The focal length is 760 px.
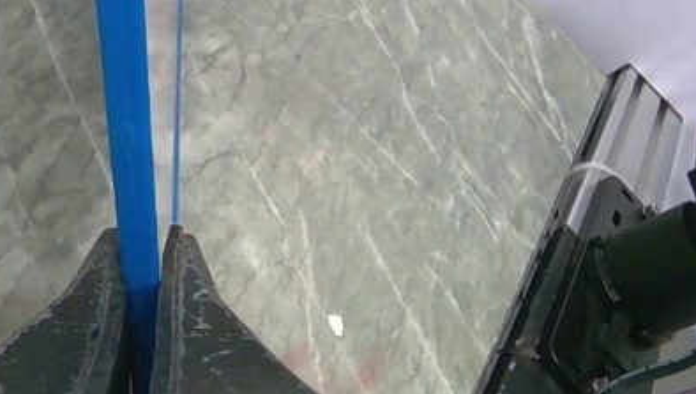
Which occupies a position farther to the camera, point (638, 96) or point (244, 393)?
point (638, 96)

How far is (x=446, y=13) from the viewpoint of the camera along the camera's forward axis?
559 mm

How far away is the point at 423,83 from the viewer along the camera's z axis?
0.491 meters

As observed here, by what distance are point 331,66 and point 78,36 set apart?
158 mm

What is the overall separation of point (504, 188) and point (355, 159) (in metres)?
0.122

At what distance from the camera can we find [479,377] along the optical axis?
39.1 cm

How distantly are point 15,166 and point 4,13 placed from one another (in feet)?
0.248

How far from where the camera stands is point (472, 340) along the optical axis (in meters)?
0.402

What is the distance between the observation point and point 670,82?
71.9cm

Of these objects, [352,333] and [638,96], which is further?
[638,96]

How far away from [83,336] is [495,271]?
1.224 feet

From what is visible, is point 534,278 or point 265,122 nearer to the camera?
point 265,122

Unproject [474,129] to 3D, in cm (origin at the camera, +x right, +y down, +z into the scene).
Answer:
(7.6, -4.3, 50.4)

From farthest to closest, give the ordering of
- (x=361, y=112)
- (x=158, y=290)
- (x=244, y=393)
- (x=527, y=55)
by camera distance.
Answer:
1. (x=527, y=55)
2. (x=361, y=112)
3. (x=158, y=290)
4. (x=244, y=393)

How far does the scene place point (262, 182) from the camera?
1.169 ft

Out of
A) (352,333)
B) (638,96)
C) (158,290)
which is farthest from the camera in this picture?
(638,96)

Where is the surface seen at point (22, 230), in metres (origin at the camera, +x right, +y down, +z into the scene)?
(-0.117, 0.013, 0.261)

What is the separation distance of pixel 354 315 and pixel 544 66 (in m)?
0.337

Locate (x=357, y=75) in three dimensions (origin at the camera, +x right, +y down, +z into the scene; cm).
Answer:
(0.4, -7.1, 45.0)

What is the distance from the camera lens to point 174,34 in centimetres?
36.3

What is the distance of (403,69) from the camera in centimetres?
48.5

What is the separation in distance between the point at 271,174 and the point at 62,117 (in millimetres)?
105

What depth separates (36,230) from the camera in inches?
10.43
